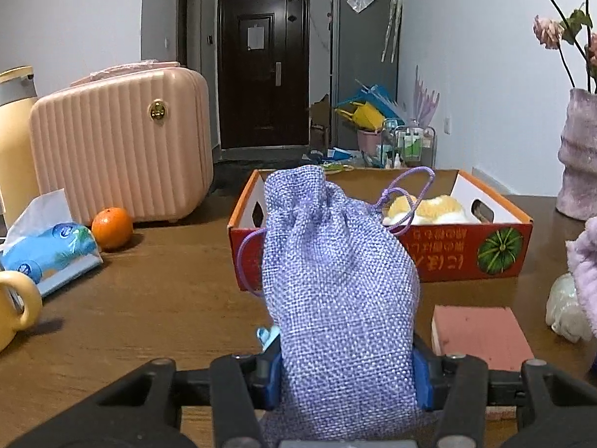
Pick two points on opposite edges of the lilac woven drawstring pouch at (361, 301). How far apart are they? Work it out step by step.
Actual span ≈ 5.8 cm
Edges: (267, 306), (419, 299)
Apparent span = √((419 − 267)² + (306 − 299)²) = 152 px
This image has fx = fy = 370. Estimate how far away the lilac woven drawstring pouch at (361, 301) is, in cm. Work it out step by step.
Depth = focal length × actual span / apparent span = 370 × 5.8 / 152 = 14.1 cm
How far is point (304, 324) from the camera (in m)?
0.122
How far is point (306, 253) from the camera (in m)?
0.143
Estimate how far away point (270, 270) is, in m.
0.142
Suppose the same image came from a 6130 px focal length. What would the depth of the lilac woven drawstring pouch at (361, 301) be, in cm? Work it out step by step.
Depth = focal length × actual span / apparent span = 6130 × 5.8 / 152 = 233.9 cm
